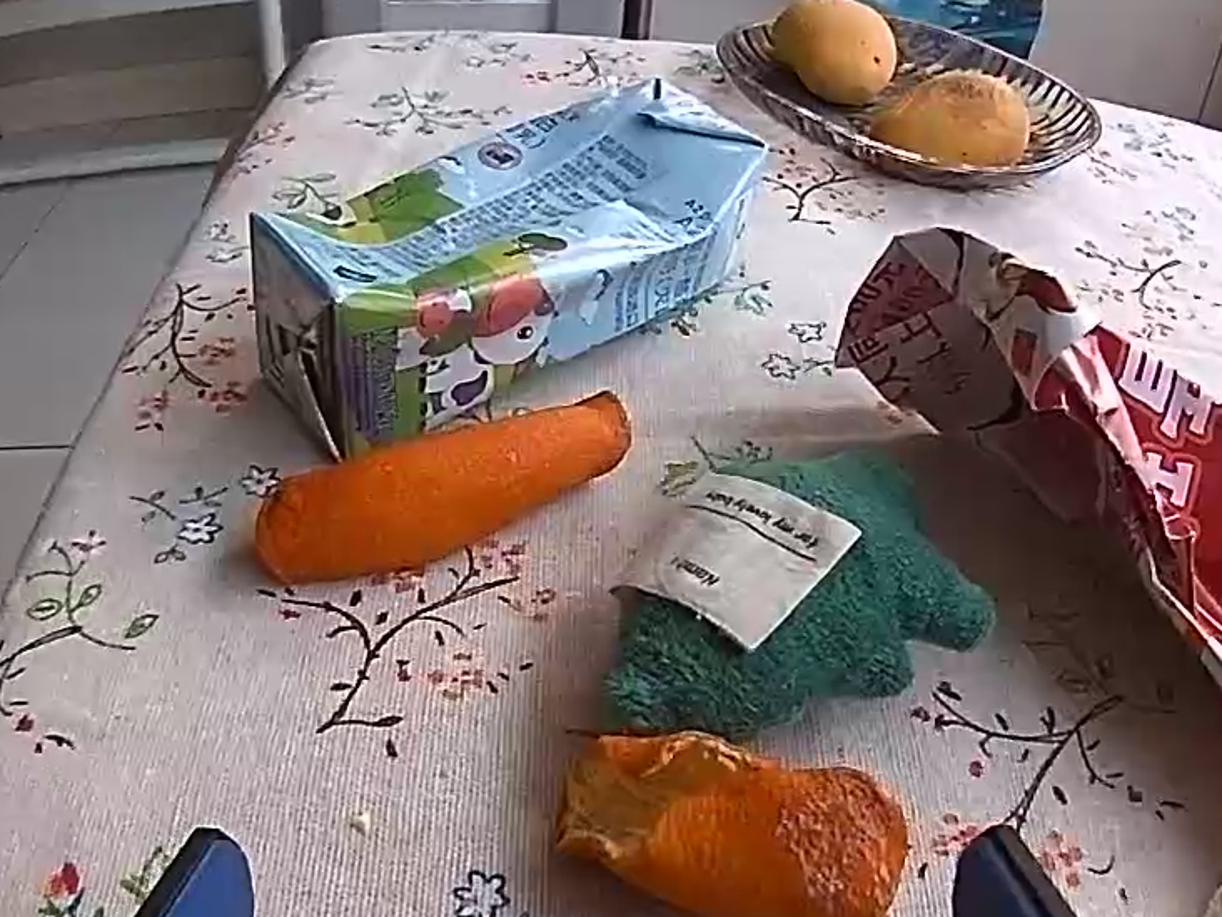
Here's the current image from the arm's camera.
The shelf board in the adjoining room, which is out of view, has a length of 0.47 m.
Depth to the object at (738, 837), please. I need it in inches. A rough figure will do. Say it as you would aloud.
six inches
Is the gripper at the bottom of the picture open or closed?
The gripper is open.
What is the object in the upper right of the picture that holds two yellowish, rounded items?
A shallow ribbed dish
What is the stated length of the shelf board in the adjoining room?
The stated length of the shelf board is 0.47 m.
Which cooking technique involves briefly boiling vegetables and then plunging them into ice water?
Blanching
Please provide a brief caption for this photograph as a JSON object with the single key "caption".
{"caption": "Assorted items on a tabletop covered with a floral cloth"}
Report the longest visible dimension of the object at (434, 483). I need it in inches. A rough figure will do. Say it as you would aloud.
three inches
